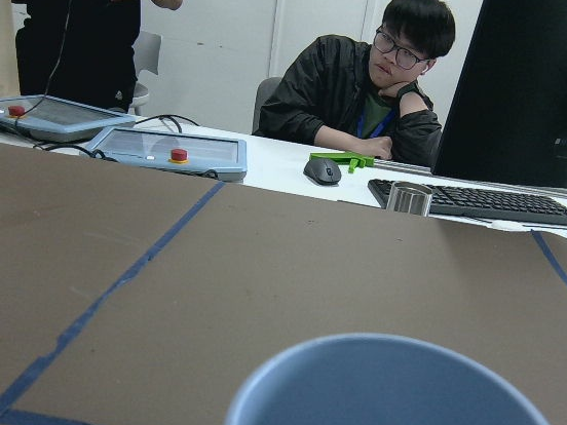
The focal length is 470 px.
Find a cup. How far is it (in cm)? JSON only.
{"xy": [409, 196], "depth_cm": 63.1}
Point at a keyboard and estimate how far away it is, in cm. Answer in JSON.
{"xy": [459, 201], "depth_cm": 95.9}
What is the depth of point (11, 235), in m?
0.406
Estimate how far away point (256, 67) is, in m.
2.356
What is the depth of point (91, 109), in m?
1.120
